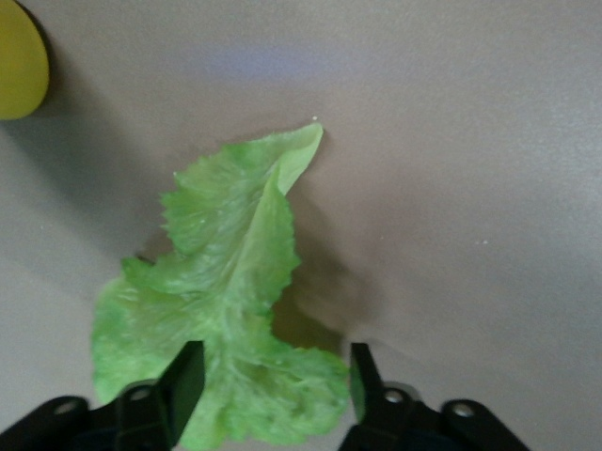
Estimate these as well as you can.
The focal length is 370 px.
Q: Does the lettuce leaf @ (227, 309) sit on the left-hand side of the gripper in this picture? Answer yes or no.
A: yes
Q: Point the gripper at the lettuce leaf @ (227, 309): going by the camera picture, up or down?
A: The gripper should go up.
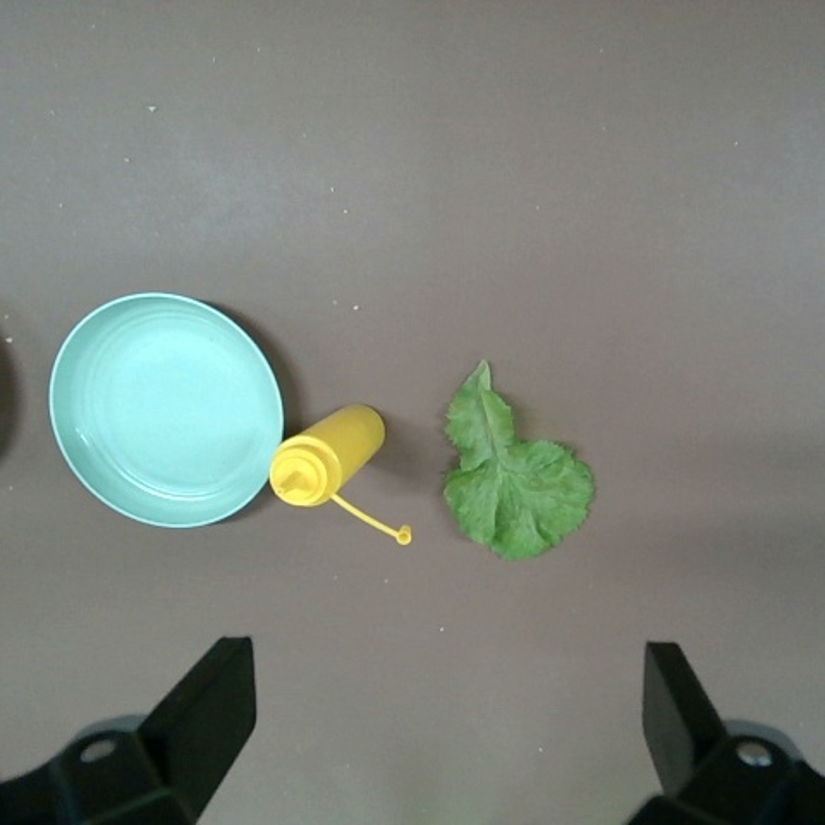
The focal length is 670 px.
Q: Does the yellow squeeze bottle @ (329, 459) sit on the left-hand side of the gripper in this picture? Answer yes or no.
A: yes
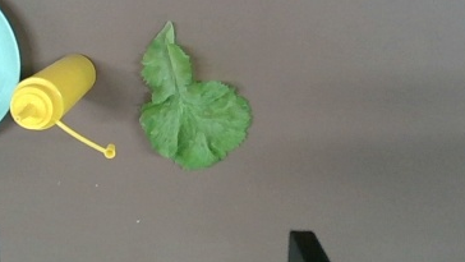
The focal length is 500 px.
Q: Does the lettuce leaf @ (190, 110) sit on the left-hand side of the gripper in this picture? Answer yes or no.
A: no
